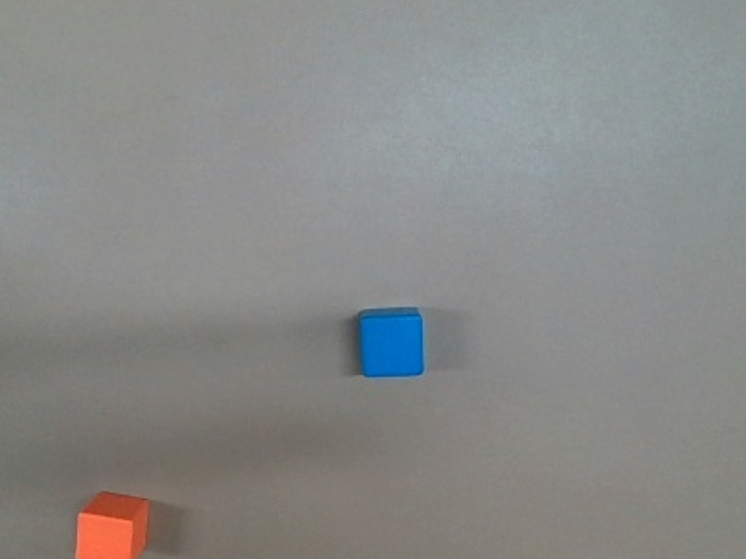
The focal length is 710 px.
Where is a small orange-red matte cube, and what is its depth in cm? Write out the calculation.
Pixel: (113, 524)
Opposite edges: (78, 526), (146, 536)
Span in pixels = sqrt((146 - 78)**2 + (536 - 526)**2) = 69 px
Real span ~ 5.9 cm
Depth = focal length * real span / span in pixels = 710 * 5.9 / 69 = 60.7 cm
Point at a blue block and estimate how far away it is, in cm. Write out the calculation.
Pixel: (390, 331)
Opposite edges: (391, 309), (391, 376)
Span in pixels = 376 - 309 = 67 px
Real span ~ 5.3 cm
Depth = focal length * real span / span in pixels = 710 * 5.3 / 67 = 56.2 cm
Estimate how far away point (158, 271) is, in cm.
61.8
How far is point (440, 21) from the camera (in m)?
0.559
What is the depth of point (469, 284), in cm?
60.5
